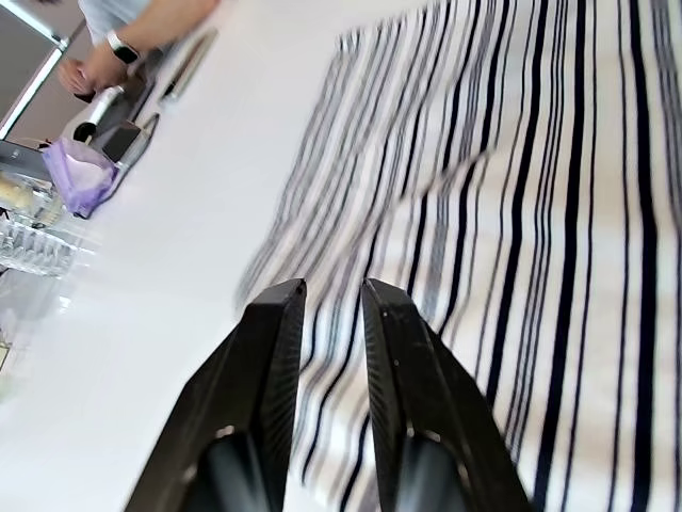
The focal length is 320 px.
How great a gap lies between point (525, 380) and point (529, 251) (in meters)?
0.057

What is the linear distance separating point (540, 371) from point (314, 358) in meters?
0.113

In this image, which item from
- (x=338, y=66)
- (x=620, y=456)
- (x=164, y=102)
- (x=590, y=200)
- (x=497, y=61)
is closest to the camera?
(x=620, y=456)

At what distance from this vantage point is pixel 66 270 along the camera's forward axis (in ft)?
1.767

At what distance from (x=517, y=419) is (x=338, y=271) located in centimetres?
12.5

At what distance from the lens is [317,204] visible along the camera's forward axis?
25.5 centimetres

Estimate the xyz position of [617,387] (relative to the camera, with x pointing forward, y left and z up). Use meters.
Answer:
(0.112, -0.095, -0.040)

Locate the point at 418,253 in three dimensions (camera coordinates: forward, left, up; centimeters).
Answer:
(17.8, -4.1, 1.2)

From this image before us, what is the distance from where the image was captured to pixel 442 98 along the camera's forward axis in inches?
8.82

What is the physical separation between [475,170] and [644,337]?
10.9 cm

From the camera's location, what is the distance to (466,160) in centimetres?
18.8

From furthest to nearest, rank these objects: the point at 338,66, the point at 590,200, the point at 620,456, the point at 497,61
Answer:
the point at 338,66 → the point at 497,61 → the point at 590,200 → the point at 620,456

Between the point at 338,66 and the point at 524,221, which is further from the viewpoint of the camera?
the point at 338,66

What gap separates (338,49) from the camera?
1.079ft

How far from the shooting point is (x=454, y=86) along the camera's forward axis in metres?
0.222

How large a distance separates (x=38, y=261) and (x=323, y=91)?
20.11 inches

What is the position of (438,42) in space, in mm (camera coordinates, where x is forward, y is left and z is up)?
(251, -73, 180)

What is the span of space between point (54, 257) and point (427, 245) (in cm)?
60.9

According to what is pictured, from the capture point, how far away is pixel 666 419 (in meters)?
0.102

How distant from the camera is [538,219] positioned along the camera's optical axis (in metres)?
0.150

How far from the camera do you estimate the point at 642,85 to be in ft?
0.490

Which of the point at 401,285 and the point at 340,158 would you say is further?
the point at 340,158
